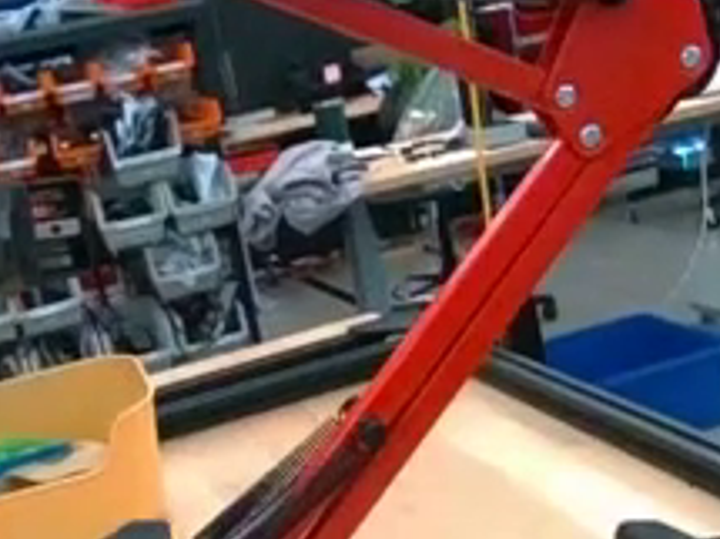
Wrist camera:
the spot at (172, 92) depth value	229.1 centimetres
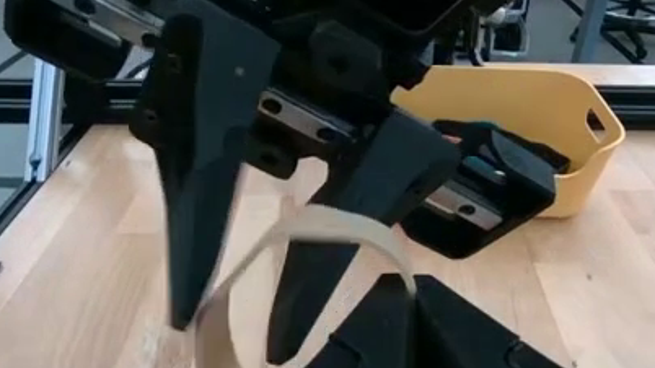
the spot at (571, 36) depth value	287.5 centimetres
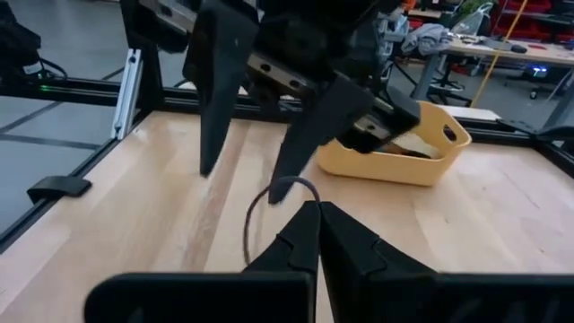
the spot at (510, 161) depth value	49.4 centimetres
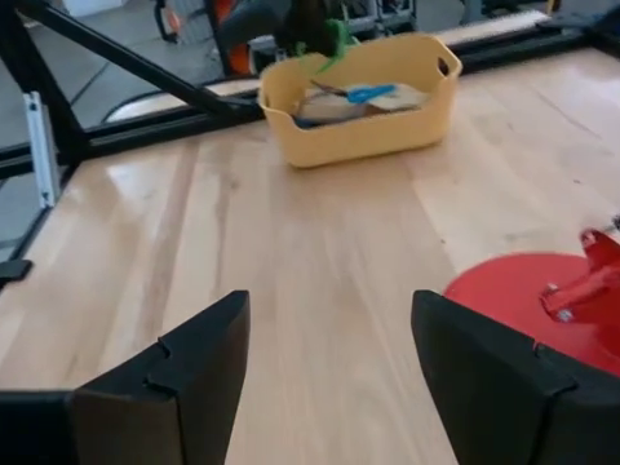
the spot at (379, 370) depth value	27.1 centimetres
